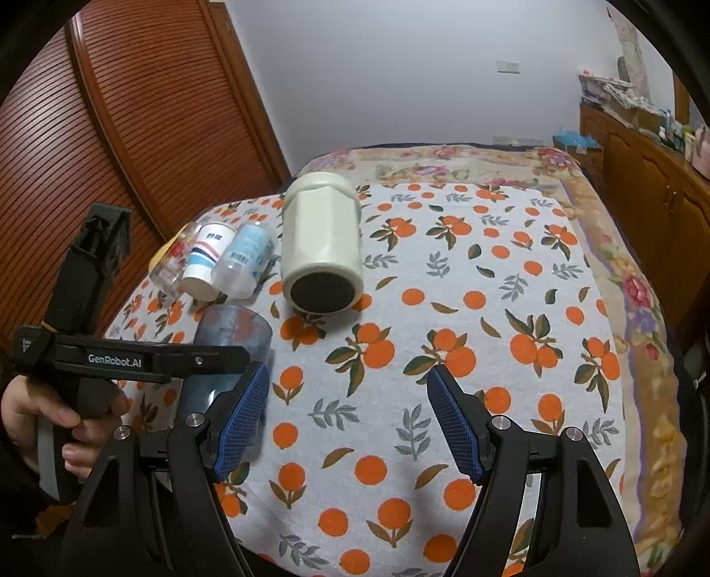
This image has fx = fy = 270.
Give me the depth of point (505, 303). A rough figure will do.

It's roughly 21 cm from the lens.

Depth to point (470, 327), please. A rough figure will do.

It's 21 cm away.

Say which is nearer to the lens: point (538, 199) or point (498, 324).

Point (498, 324) is in front.

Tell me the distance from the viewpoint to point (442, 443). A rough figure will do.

Maybe 15 cm.

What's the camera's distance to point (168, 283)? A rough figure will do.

Depth: 32 cm.

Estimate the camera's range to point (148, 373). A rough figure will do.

Estimated at 11 cm.

